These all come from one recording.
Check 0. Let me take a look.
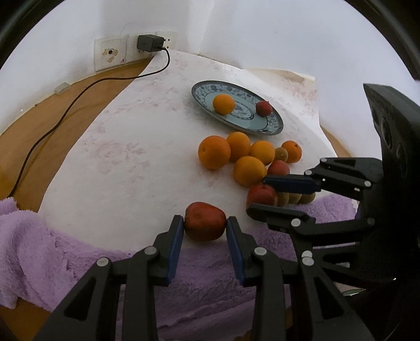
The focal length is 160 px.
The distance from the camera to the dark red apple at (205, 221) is 4.4 inches.
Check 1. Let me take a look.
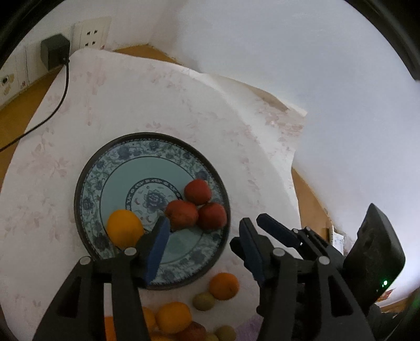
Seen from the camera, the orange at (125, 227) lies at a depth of 4.7 inches.
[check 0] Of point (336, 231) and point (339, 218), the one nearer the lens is point (336, 231).
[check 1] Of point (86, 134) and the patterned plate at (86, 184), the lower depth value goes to the patterned plate at (86, 184).
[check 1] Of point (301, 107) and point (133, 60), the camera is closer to point (133, 60).
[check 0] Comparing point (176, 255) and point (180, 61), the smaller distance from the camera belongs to point (176, 255).
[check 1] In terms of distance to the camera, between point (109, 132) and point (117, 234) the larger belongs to point (109, 132).
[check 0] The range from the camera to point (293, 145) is 8.3 inches.
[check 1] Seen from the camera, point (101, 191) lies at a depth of 5.6 inches.
